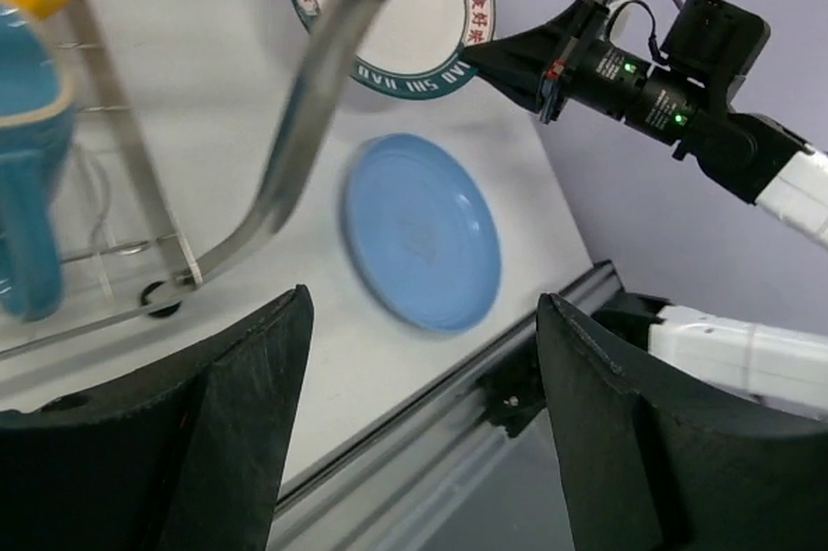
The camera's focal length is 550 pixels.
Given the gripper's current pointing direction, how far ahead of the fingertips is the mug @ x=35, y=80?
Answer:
7.9 cm
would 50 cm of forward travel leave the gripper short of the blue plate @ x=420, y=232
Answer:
no
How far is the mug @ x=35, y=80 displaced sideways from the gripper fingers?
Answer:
left by 13.8 cm
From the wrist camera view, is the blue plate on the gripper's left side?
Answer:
yes
